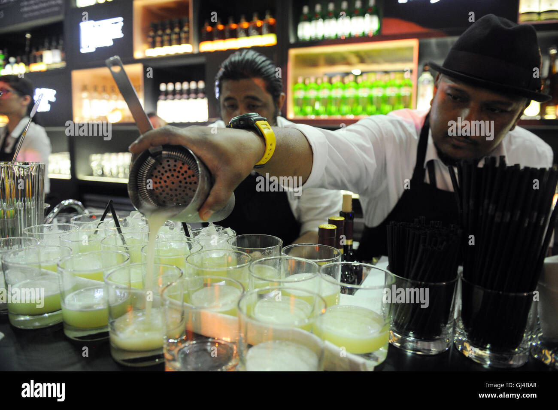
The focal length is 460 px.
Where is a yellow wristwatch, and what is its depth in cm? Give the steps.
Position in the image: (259, 129)
Edge pixels: (243, 113), (272, 155)
Apparent size = √((272 − 243)² + (155 − 113)²) = 51 px
Physical size ≈ 7.2 cm
Distance = focal length × physical size / apparent size = 460 × 7.2 / 51 = 64.9 cm
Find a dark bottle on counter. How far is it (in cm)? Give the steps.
Position in the image: (349, 234)
Edge pixels: (345, 195), (357, 283)
Apparent size = √((357 − 345)² + (283 − 195)²) = 89 px
Physical size ≈ 14.3 cm
Distance = focal length × physical size / apparent size = 460 × 14.3 / 89 = 73.9 cm
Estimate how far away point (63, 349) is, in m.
0.527
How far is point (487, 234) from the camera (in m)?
0.508
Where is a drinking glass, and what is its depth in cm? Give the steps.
Position in the image: (356, 318)
Edge pixels: (353, 369), (360, 263)
Apparent size = √((360 − 353)² + (369 − 263)²) = 106 px
Physical size ≈ 11.7 cm
Distance = focal length × physical size / apparent size = 460 × 11.7 / 106 = 50.8 cm
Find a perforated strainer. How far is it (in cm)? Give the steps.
Position in the image: (165, 168)
Edge pixels: (106, 61), (195, 221)
Apparent size = √((195 − 106)² + (221 − 61)²) = 183 px
Physical size ≈ 20.7 cm
Distance = focal length × physical size / apparent size = 460 × 20.7 / 183 = 52.0 cm
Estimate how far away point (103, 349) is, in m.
0.526
